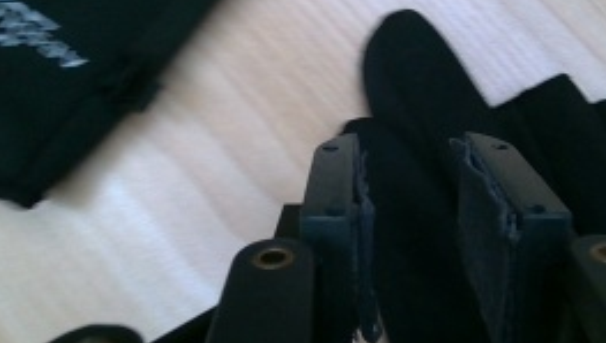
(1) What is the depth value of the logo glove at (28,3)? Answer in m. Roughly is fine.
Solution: About 0.15 m.
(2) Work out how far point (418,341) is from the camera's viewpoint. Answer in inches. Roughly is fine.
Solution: About 5 in.
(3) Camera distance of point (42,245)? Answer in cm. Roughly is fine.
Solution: About 16 cm.
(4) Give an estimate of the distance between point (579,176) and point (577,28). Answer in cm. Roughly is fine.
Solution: About 5 cm.
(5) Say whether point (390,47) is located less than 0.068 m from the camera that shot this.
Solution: No.
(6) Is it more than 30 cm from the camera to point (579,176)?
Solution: No.
